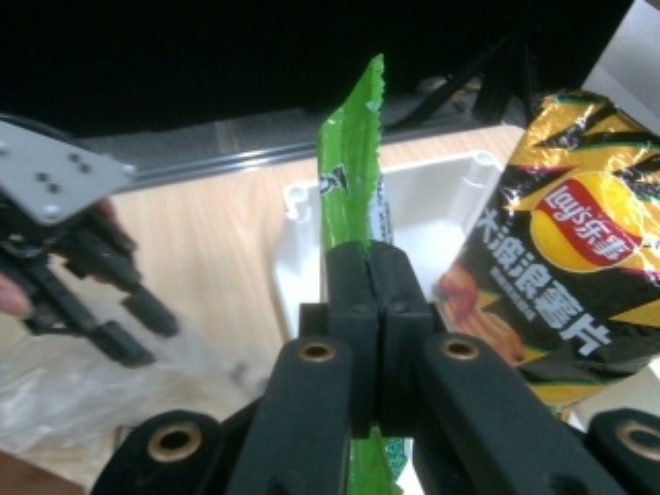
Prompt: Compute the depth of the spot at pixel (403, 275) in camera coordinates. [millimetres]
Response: Close to 93 millimetres.

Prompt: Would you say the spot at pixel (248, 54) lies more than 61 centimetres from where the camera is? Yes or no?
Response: yes

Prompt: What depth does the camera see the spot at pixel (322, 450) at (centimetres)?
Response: Depth: 5.2 centimetres.

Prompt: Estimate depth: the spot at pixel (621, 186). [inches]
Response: Maybe 9.5 inches.

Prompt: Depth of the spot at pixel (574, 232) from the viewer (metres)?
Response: Estimated at 0.252 metres.

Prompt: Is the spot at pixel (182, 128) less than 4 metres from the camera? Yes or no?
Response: yes

